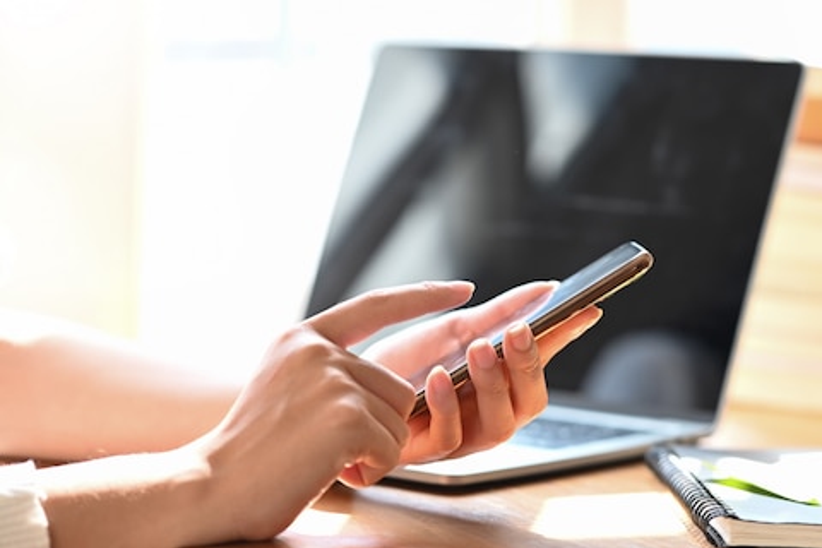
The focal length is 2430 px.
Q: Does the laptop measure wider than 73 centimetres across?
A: no
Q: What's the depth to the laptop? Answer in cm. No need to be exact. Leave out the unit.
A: 164
